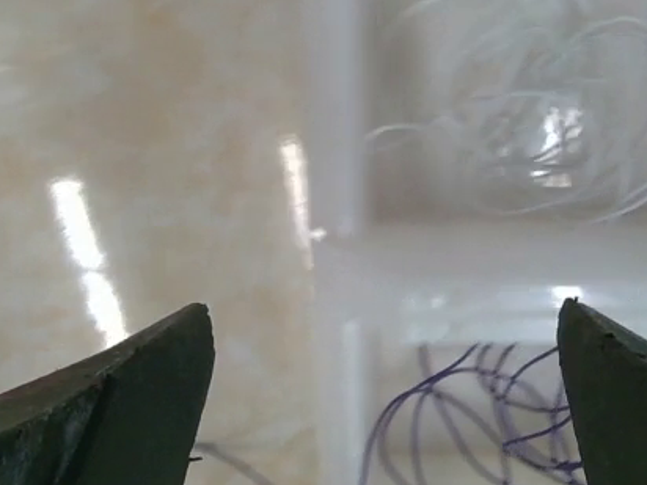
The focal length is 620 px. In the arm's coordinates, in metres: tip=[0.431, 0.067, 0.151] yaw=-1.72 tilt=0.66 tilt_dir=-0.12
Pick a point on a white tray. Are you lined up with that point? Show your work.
White tray: at (558, 270)
Spot straight below the gripper: (395, 226)
Offset right in the picture ~ 0.056 m
Offset up in the picture ~ -0.005 m
Picture right, in the arm's axes = (cos(yaw), sin(yaw)) = (cos(-1.72), sin(-1.72)) = (-0.149, -0.989)
Picture up, in the arm's axes = (-sin(yaw), cos(yaw)) = (0.989, -0.149)
Move = offset right * picture right + offset up * picture up = 0.056 * (-0.149, -0.989) + (-0.005) * (0.989, -0.149) = (-0.013, -0.055) m
Target = tip + move = (0.431, 0.067) + (-0.013, -0.055) = (0.418, 0.012) m
Length of the move = sqrt((-0.013)**2 + (-0.055)**2) = 0.057 m
Lined up (within 0.02 m)? 0.057 >= 0.02, so no
